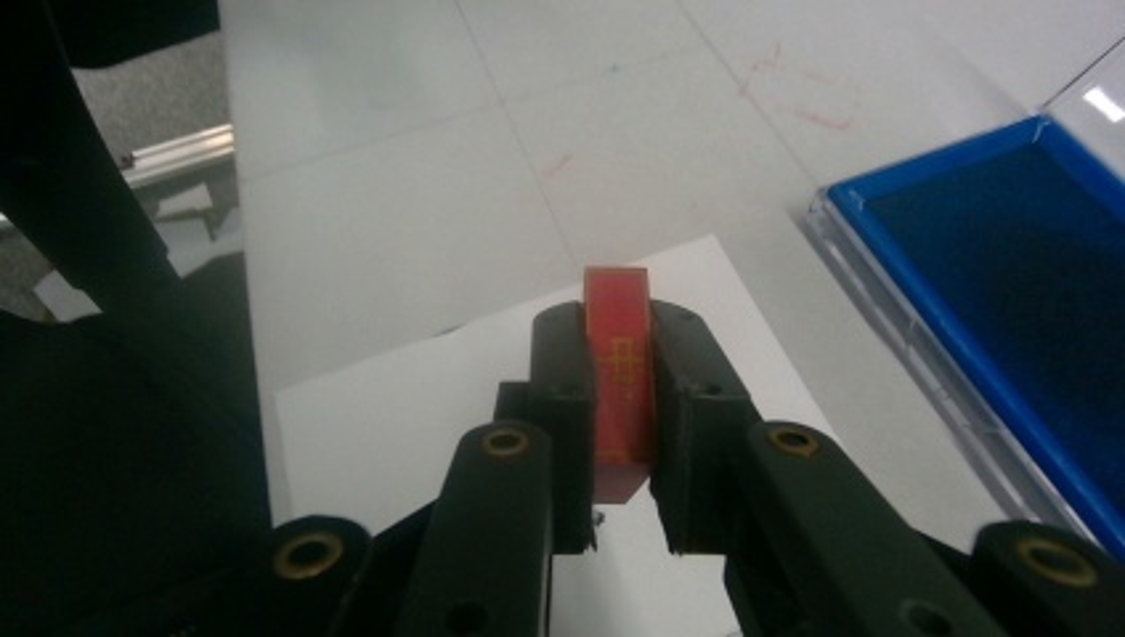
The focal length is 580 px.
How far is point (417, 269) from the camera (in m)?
0.20
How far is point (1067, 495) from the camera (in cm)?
13.7
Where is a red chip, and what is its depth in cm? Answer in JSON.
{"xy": [619, 311], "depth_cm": 9.9}
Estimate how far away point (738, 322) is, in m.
0.18
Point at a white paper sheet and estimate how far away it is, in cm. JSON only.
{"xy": [378, 418], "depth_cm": 17.1}
